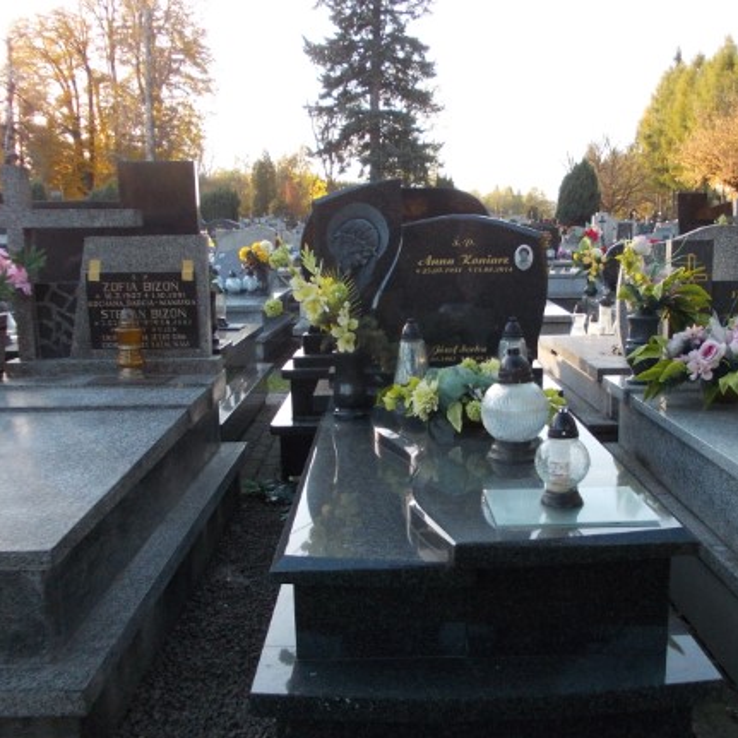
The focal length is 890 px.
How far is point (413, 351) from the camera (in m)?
3.46
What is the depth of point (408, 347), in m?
3.46
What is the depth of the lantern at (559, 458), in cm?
214.0
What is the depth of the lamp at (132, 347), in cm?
414.6
